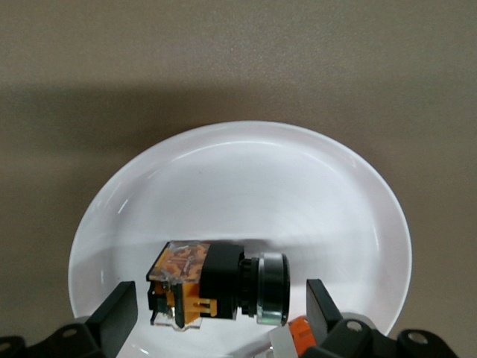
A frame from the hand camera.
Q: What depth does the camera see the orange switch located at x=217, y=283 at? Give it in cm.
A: Approximately 13.2 cm.
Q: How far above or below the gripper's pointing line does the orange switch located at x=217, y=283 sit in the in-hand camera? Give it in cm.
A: Go 1.6 cm up.
